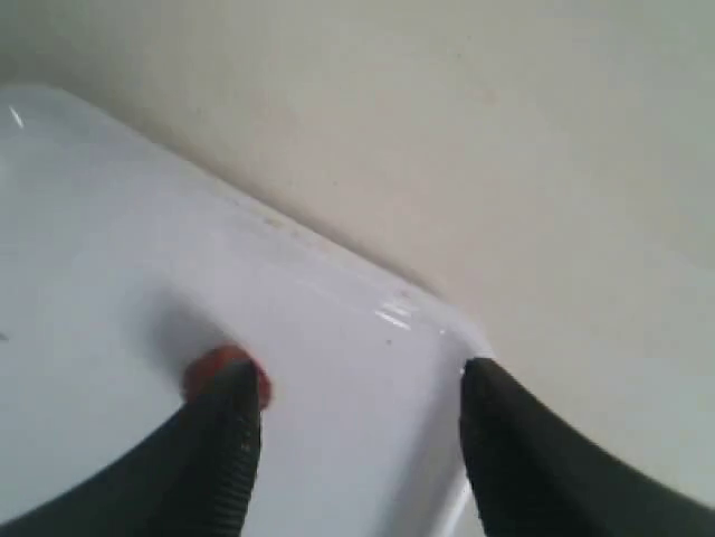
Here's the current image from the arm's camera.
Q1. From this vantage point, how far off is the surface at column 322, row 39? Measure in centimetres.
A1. 18.0 cm

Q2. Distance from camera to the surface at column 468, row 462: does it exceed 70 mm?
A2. Yes

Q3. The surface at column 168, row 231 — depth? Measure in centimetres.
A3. 17.5 cm

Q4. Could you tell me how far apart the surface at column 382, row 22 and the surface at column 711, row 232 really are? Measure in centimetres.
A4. 13.3 cm

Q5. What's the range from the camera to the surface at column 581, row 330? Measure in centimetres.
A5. 18.8 cm

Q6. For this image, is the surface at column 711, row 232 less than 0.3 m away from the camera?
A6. Yes

